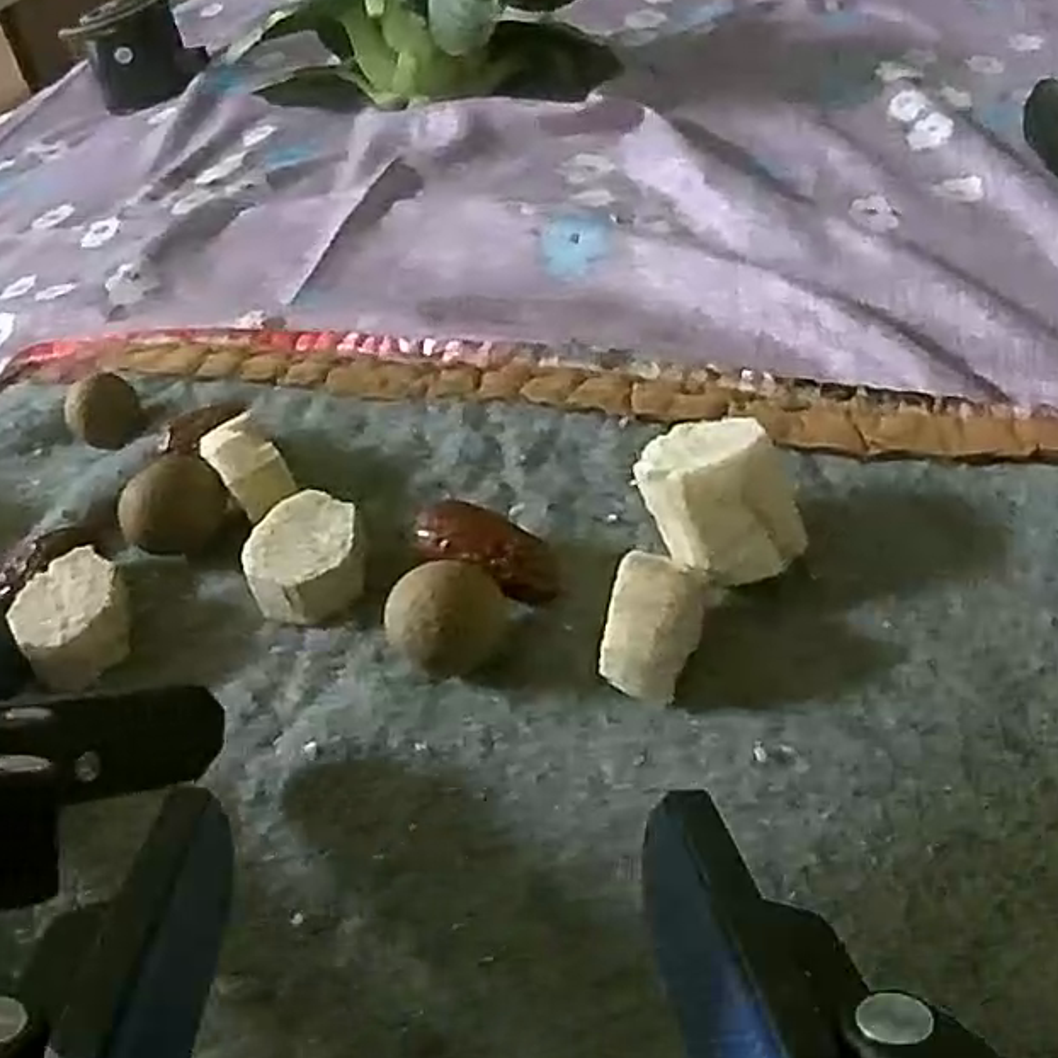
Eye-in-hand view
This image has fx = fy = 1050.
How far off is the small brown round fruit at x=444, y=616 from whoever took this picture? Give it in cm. 19.6 cm
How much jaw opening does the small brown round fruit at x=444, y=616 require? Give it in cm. 2.2 cm
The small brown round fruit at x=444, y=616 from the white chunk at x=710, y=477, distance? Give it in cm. 5.6 cm
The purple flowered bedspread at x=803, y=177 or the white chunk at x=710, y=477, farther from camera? The purple flowered bedspread
